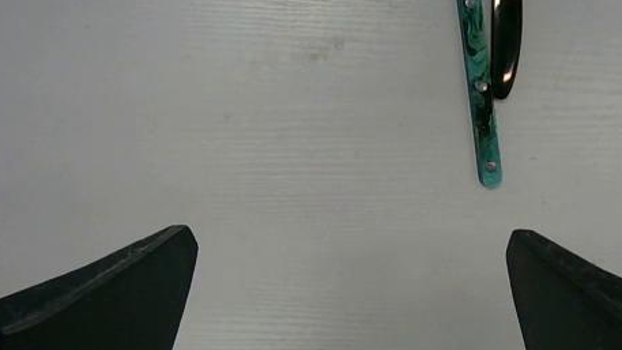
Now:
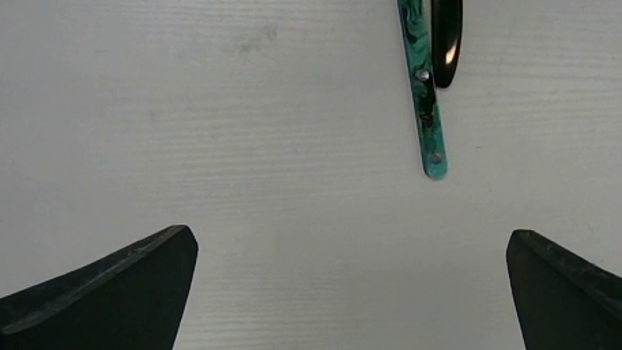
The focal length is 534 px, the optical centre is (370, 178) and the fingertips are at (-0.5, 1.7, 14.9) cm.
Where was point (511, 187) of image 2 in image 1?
[565, 199]
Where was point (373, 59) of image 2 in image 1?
[434, 70]
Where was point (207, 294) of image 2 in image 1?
[265, 288]
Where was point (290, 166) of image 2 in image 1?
[350, 169]
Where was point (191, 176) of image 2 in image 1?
[258, 174]
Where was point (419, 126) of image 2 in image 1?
[475, 135]
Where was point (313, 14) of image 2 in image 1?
[379, 26]
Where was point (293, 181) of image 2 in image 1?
[352, 184]
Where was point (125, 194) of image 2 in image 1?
[198, 188]
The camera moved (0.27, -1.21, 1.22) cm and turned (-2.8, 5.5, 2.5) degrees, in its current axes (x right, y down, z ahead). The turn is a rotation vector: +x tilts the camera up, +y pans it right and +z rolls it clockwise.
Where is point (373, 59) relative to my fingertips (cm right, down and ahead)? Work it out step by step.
Match in image 1: (434, 70)
Lens distortion: small
Corrected for the turn = (434, 70) rotated by (2.8, -5.5, -2.5) degrees = (378, 42)
Parallax in y = 42 - 59 = -17 px
Pixels from centre = 42 - 178 = -136 px
Depth = (focal length × move down - pixels from centre × move ahead) / parallax = (534 × (-1.21) - (-136) × 1.22) / (-17) = (-646.14 - (-165.92)) / (-17) = -480.22 / (-17) = 28.2 cm
Right of the camera = (x - centre x) × depth / focal length = (373 - 370) × 28.2 / 534 = 0.2 cm
Down from the camera = (y - centre y) × depth / focal length = (59 - 178) × 28.2 / 534 = -6.3 cm
From the fingertips = (right, down, depth) - fingertips = (0.2, -6.3, 28.2) - (-0.5, 1.7, 14.9) = (0.7, -8.0, 13.3) cm
Between the fingers? no
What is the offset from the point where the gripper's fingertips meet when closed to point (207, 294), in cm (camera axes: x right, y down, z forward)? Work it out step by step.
Match in image 1: (265, 288)
Lens distortion: small
Corrected for the turn = (265, 288) rotated by (2.8, -5.5, -2.5) degrees = (216, 269)
Parallax in y = 269 - 294 = -25 px
Pixels from centre = 269 - 178 = 91 px
Depth = (focal length × move down - pixels from centre × move ahead) / parallax = (534 × (-1.21) - 91 × 1.22) / (-25) = (-646.14 - 111.02) / (-25) = -757.16 / (-25) = 30.3 cm
Right of the camera = (x - centre x) × depth / focal length = (207 - 370) × 30.3 / 534 = -9.2 cm
Down from the camera = (y - centre y) × depth / focal length = (294 - 178) × 30.3 / 534 = 6.6 cm
From the fingertips = (right, down, depth) - fingertips = (-9.2, 6.6, 30.3) - (-0.5, 1.7, 14.9) = (-8.7, 4.9, 15.4) cm
Between the fingers? no
